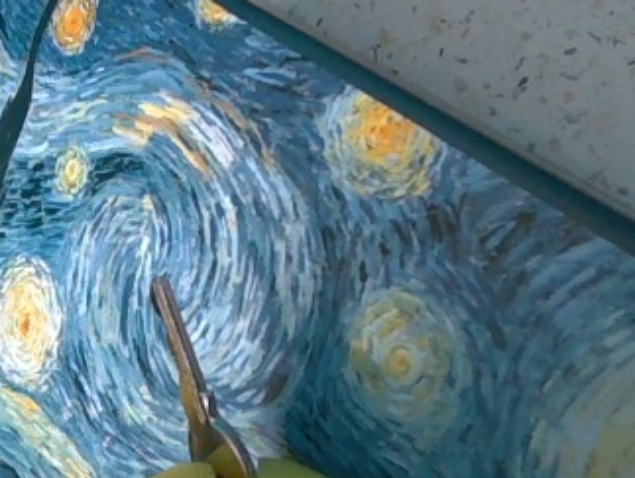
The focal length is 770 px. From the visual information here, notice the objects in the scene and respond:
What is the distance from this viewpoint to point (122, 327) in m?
0.119

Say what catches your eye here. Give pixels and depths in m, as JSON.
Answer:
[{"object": "key", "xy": [187, 374], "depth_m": 0.110}]

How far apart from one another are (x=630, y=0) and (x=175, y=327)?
106 millimetres

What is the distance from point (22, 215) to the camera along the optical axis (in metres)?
0.138

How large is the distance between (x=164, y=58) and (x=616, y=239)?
0.233ft

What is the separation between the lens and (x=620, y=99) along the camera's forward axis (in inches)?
5.96

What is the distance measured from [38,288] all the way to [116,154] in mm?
30

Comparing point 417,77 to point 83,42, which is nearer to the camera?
point 83,42

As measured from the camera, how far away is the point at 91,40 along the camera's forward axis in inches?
5.05

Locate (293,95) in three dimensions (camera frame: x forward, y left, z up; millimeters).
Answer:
(101, 3, 19)

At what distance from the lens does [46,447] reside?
0.128 meters

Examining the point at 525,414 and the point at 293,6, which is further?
the point at 293,6

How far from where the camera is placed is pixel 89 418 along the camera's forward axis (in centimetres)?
12.2

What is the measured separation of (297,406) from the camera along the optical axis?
0.325 ft

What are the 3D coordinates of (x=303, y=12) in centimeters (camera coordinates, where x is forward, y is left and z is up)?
(19.7, 0.4, 5.8)

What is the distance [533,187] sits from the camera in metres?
0.084

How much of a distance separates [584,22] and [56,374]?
120mm

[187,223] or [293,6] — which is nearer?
[187,223]
